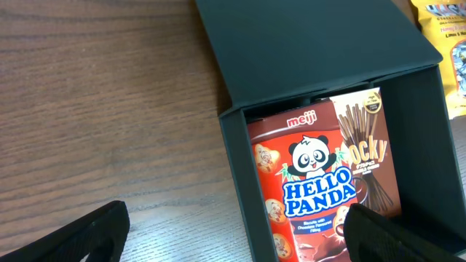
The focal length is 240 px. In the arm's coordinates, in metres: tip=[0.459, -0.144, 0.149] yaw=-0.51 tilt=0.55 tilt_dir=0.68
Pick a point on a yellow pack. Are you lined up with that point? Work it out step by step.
Yellow pack: at (442, 13)
Where the gripper would land: (200, 170)
Error right in the picture ≈ 0.298 m
Error up in the picture ≈ 0.196 m
Picture right, in the arm's axes = (cos(yaw), sin(yaw)) = (cos(-0.51), sin(-0.51)) = (0.873, -0.488)
Picture up, in the arm's axes = (-sin(yaw), cos(yaw)) = (0.488, 0.873)
Move = error right · picture right + error up · picture up = 0.298 · (0.873, -0.488) + 0.196 · (0.488, 0.873) = (0.356, 0.026) m
Target = tip + move = (0.459, -0.144) + (0.356, 0.026) = (0.815, -0.118) m
Length of the move = √(0.356² + 0.026²) = 0.357 m
Lined up (within 0.02 m)? 0.357 ≥ 0.02, so no
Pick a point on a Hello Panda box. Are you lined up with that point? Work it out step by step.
Hello Panda box: at (322, 153)
Where the gripper would land: (200, 170)
Error right in the picture ≈ 0.085 m
Error up in the picture ≈ 0.022 m
Picture right, in the arm's axes = (cos(yaw), sin(yaw)) = (cos(-0.51), sin(-0.51)) = (0.873, -0.488)
Picture up, in the arm's axes = (-sin(yaw), cos(yaw)) = (0.488, 0.873)
Move = error right · picture right + error up · picture up = 0.085 · (0.873, -0.488) + 0.022 · (0.488, 0.873) = (0.085, -0.022) m
Target = tip + move = (0.459, -0.144) + (0.085, -0.022) = (0.544, -0.166) m
Length of the move = √(0.085² + (-0.022)²) = 0.088 m
Lined up (within 0.02 m)? 0.088 ≥ 0.02, so no
